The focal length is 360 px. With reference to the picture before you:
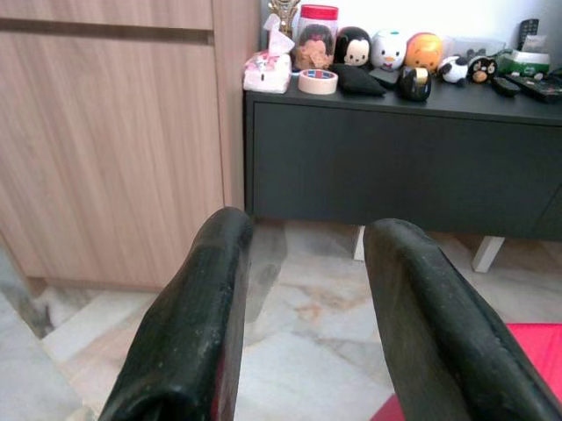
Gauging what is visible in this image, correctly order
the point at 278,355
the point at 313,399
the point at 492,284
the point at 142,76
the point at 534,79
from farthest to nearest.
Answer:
the point at 492,284, the point at 534,79, the point at 278,355, the point at 313,399, the point at 142,76

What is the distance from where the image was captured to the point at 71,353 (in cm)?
87.2

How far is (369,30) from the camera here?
1.079 m

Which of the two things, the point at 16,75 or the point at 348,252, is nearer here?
the point at 16,75

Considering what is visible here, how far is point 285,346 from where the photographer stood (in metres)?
0.926

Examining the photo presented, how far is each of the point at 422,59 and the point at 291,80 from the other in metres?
0.415

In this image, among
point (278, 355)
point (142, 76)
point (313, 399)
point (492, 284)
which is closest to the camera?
point (142, 76)

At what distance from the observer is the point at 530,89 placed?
0.917 metres

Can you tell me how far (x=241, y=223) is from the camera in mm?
94

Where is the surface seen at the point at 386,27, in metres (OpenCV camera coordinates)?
(0.321, -0.553, 1.068)

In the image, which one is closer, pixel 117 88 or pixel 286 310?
pixel 117 88

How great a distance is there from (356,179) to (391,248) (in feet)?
2.777

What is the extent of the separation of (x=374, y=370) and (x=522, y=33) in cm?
105.9

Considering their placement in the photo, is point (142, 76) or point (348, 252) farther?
point (348, 252)

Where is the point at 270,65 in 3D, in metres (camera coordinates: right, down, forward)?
(-0.023, -0.318, 0.779)

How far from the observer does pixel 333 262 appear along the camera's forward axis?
1.189 metres

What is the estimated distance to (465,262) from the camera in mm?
1216

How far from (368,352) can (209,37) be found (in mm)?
816

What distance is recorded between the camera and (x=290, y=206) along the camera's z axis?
0.969m

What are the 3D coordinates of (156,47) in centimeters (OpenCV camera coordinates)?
(-20.3, -26.8, 58.4)

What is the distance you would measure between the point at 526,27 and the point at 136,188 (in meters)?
1.178

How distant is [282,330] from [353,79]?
0.673 meters

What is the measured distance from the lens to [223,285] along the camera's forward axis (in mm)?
65
